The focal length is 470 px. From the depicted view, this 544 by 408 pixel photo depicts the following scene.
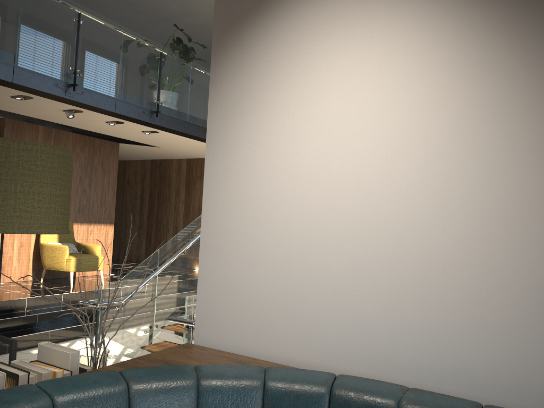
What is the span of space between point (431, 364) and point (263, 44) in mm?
1120

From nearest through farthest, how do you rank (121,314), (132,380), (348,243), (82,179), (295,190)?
(132,380) → (348,243) → (295,190) → (121,314) → (82,179)

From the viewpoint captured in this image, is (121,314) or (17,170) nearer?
(17,170)

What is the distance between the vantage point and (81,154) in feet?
29.2

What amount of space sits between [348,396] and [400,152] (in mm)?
669

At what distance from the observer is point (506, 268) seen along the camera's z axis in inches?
46.5

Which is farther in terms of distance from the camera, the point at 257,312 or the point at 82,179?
the point at 82,179

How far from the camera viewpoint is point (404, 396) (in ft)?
3.80

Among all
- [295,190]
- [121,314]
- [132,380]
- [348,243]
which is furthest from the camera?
[121,314]

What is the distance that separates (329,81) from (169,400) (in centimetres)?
101

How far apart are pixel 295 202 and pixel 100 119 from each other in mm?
6628

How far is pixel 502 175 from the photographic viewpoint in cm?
120

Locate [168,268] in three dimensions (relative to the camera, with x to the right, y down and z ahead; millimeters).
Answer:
(-1193, 661, 5409)

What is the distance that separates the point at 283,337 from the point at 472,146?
2.59 ft

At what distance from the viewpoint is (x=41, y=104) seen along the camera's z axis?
21.6ft

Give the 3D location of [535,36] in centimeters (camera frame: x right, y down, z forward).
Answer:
(66, -43, 118)

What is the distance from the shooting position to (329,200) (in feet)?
4.70

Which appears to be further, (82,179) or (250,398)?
(82,179)

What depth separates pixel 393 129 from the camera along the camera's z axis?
1345 mm

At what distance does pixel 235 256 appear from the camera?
1.60m

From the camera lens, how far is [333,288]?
1412 millimetres

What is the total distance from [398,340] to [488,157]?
1.79 feet

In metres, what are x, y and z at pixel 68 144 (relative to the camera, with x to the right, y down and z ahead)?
(-3.74, -1.22, 8.67)
